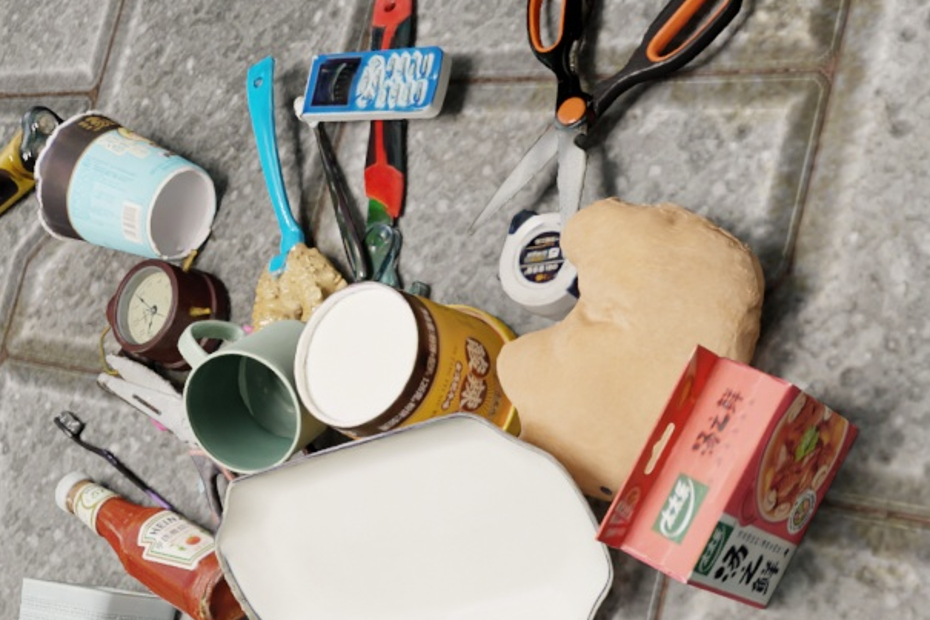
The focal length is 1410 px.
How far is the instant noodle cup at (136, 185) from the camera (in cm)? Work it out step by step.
Opposite edges: (35, 161), (213, 220)
Physical size across the view: about 15.1 cm
Size in the image = sqrt((213 - 35)^2 + (220 - 161)^2) = 188 px
Depth = focal length * physical size / size in the image = 1410 * 15.1 / 188 = 113.2 cm
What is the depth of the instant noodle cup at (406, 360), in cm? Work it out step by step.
Opposite edges: (298, 340), (512, 340)
Physical size across the view: about 13.5 cm
Size in the image = 512 - 298 = 214 px
Depth = focal length * physical size / size in the image = 1410 * 13.5 / 214 = 88.9 cm
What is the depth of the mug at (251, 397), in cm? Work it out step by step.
Opposite edges: (234, 324), (235, 475)
Physical size across the view: about 10.1 cm
Size in the image = sqrt((235 - 234)^2 + (475 - 324)^2) = 151 px
Depth = focal length * physical size / size in the image = 1410 * 10.1 / 151 = 94.3 cm
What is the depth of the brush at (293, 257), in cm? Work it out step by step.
Opposite edges: (274, 58), (281, 321)
Physical size across the view: about 19.5 cm
Size in the image = sqrt((281 - 274)^2 + (321 - 58)^2) = 263 px
Depth = focal length * physical size / size in the image = 1410 * 19.5 / 263 = 104.5 cm
